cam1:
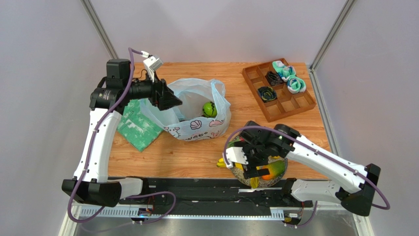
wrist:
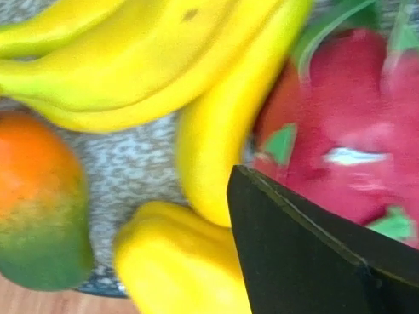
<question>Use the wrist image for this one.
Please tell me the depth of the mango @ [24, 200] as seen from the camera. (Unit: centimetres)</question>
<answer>25.7</answer>
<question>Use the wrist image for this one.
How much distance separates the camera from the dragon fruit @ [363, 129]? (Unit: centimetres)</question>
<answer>24.6</answer>
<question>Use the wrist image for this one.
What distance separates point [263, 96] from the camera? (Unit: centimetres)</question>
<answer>28.0</answer>
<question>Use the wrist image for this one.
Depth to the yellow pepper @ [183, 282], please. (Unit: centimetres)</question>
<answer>30.9</answer>
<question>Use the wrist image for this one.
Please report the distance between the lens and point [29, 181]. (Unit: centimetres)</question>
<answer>25.6</answer>
